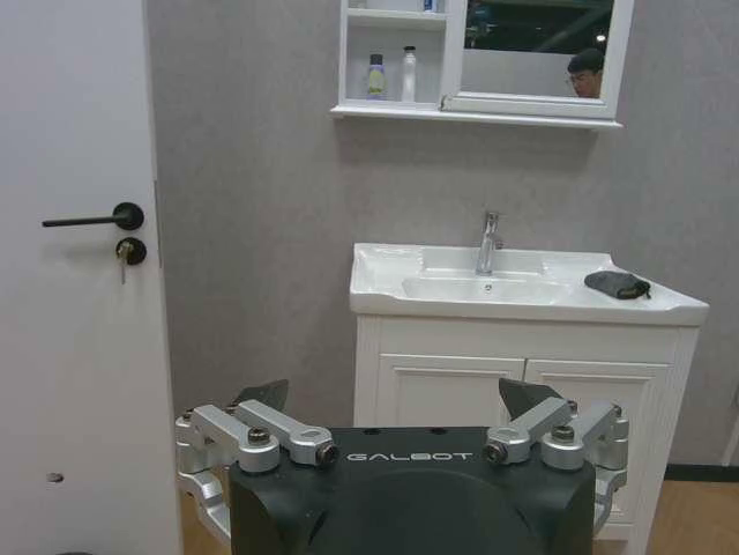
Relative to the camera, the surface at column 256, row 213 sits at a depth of 136 cm.
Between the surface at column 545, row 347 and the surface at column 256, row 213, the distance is 89 cm.
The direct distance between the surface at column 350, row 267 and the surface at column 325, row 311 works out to 17 cm.
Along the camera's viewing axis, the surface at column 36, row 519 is 94 cm out.
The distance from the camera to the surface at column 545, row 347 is 100 cm.
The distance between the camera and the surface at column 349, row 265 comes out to 140 cm.
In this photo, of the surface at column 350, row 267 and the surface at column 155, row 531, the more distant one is the surface at column 350, row 267.
